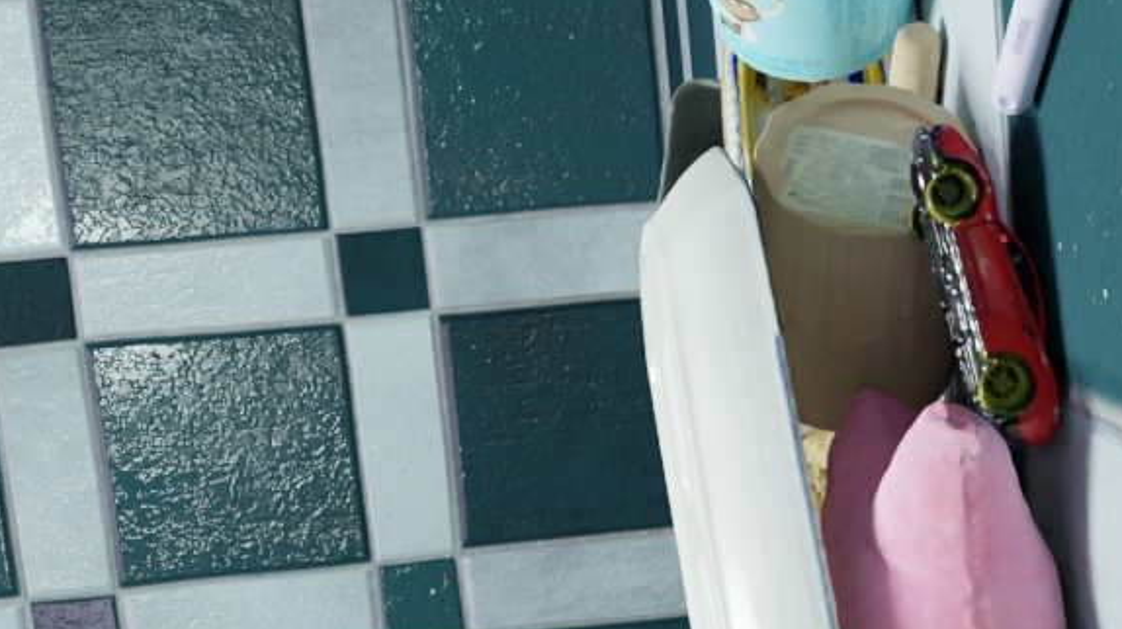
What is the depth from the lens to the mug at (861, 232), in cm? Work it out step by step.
Edge pixels: (848, 82), (913, 410)
Physical size across the line of sight ~ 12.5 cm
Size in the image = sqrt((913 - 848)**2 + (410 - 82)**2) = 334 px
Focal length ~ 1790 px
Depth = focal length * physical size / size in the image = 1790 * 12.5 / 334 = 67.0 cm
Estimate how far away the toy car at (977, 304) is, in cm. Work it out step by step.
Edge pixels: (942, 124), (1027, 446)
Physical size across the line of sight ~ 10.5 cm
Size in the image = sqrt((1027 - 942)**2 + (446 - 124)**2) = 333 px
Depth = focal length * physical size / size in the image = 1790 * 10.5 / 333 = 56.4 cm
